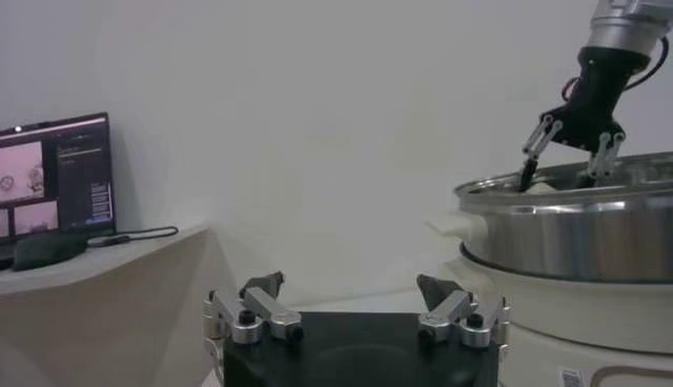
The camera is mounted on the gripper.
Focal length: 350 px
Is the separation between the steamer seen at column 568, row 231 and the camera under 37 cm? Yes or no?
yes

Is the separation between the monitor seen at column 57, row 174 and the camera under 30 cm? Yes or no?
no

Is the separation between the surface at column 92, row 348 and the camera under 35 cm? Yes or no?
no

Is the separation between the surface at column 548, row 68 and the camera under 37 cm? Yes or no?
no

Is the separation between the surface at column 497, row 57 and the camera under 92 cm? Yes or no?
yes

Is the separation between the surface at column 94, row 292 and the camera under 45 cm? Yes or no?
no

